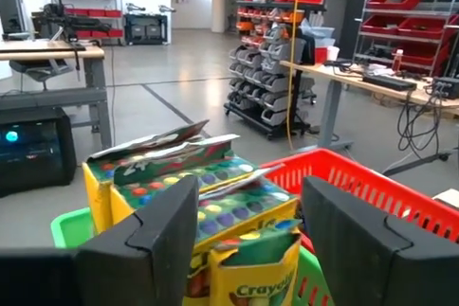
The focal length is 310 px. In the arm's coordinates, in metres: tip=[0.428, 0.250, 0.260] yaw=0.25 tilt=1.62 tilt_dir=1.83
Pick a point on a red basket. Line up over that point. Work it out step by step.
Red basket: pixel (320, 163)
Where the gripper would land: (247, 234)
Gap right in the image: about 0.083 m
Gap up in the image: about 0.169 m
Image right, in the arm's axes = (cos(yaw), sin(yaw)) = (cos(0.25), sin(0.25)) = (0.969, 0.247)
Image up, in the arm's axes = (-sin(yaw), cos(yaw)) = (-0.247, 0.969)
Move = gap right * image right + gap up * image up = 0.083 * (0.969, 0.247) + 0.169 * (-0.247, 0.969) = (0.039, 0.184) m
New position = tip + move = (0.428, 0.250) + (0.039, 0.184) = (0.467, 0.434) m
Length of the move = sqrt(0.039^2 + 0.184^2) = 0.188 m
Already lined up (within 0.02 m)? 0.188 >= 0.02, so no
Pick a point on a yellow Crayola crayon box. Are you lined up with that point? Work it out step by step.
Yellow Crayola crayon box: pixel (254, 258)
Where the gripper would land: (247, 234)
Gap right in the image: about 0.003 m
Gap up in the image: about -0.009 m
Image right, in the arm's axes = (cos(yaw), sin(yaw)) = (cos(0.25), sin(0.25)) = (0.969, 0.247)
Image up, in the arm's axes = (-sin(yaw), cos(yaw)) = (-0.247, 0.969)
Move = gap right * image right + gap up * image up = 0.003 * (0.969, 0.247) + (-0.009) * (-0.247, 0.969) = (0.005, -0.008) m
New position = tip + move = (0.428, 0.250) + (0.005, -0.008) = (0.433, 0.242) m
Length of the move = sqrt(0.005^2 + (-0.008)^2) = 0.009 m
Lined up (within 0.02 m)? 0.009 < 0.02, so yes
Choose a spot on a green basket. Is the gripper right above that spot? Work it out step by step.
Green basket: pixel (73, 224)
Where the gripper would land: (247, 234)
Gap right in the image: about -0.096 m
Gap up in the image: about 0.058 m
Image right, in the arm's axes = (cos(yaw), sin(yaw)) = (cos(0.25), sin(0.25)) = (0.969, 0.247)
Image up, in the arm's axes = (-sin(yaw), cos(yaw)) = (-0.247, 0.969)
Move = gap right * image right + gap up * image up = -0.096 * (0.969, 0.247) + 0.058 * (-0.247, 0.969) = (-0.107, 0.032) m
New position = tip + move = (0.428, 0.250) + (-0.107, 0.032) = (0.321, 0.282) m
Length of the move = sqrt((-0.107)^2 + 0.032^2) = 0.112 m
Lined up (within 0.02 m)? 0.112 >= 0.02, so no
